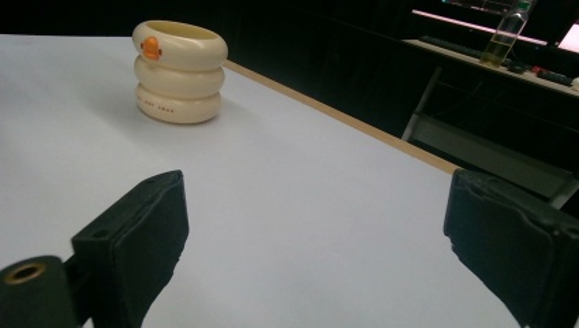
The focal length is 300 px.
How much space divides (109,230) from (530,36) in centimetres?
178.9

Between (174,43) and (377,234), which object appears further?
(174,43)

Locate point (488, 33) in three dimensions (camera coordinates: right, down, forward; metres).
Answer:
(0.896, -0.586, 1.324)

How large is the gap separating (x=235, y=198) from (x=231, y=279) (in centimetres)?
8.4

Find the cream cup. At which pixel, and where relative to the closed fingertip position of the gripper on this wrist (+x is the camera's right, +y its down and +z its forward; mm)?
(180,73), offset (-126, -105, 209)

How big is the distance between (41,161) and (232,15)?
137.9 centimetres

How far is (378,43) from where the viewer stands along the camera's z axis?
114.1 cm

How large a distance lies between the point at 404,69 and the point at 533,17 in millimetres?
553

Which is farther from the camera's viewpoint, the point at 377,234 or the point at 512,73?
the point at 512,73

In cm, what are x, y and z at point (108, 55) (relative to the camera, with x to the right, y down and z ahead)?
(-30.6, -18.4, 49.9)

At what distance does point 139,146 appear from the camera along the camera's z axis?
30.0 cm

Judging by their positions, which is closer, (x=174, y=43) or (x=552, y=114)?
(x=174, y=43)

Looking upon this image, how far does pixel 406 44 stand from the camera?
108.2 centimetres

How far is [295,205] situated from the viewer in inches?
10.91

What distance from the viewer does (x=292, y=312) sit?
0.19m

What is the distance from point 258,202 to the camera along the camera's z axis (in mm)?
269

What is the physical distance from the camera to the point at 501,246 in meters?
0.07

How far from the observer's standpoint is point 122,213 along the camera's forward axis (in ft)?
0.22
